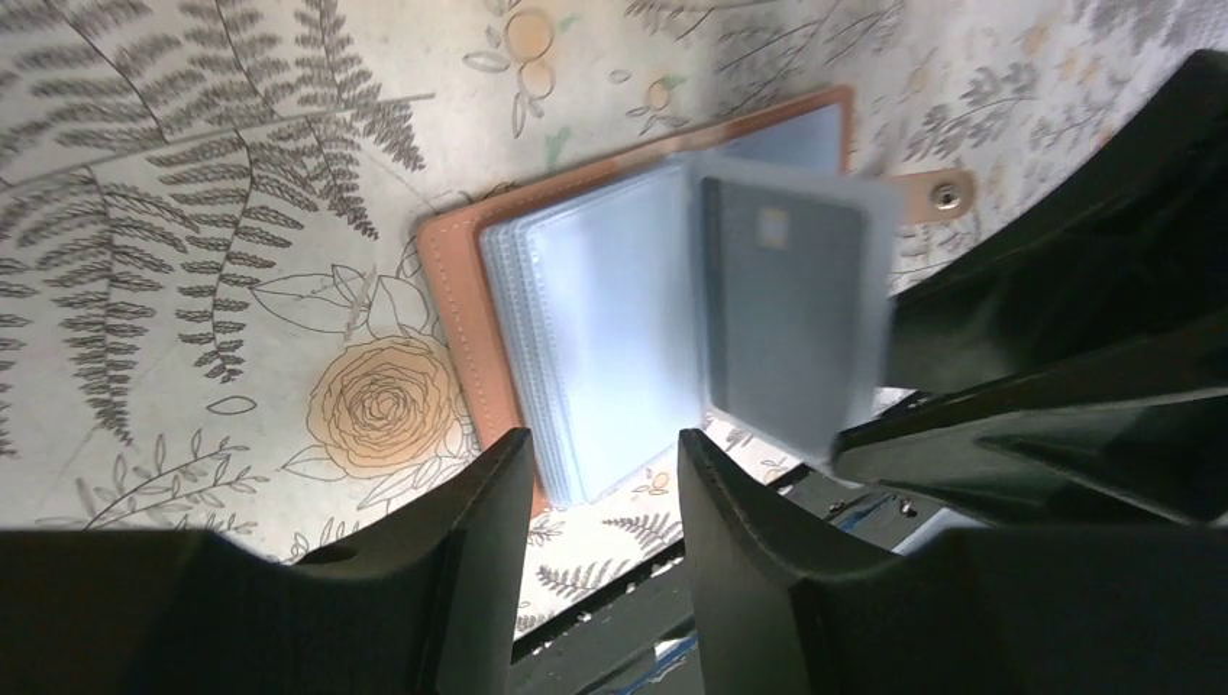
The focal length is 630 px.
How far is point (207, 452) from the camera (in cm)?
14.1
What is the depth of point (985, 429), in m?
0.144
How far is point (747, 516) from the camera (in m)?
0.089
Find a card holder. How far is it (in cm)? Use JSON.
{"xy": [688, 285], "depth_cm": 19.0}
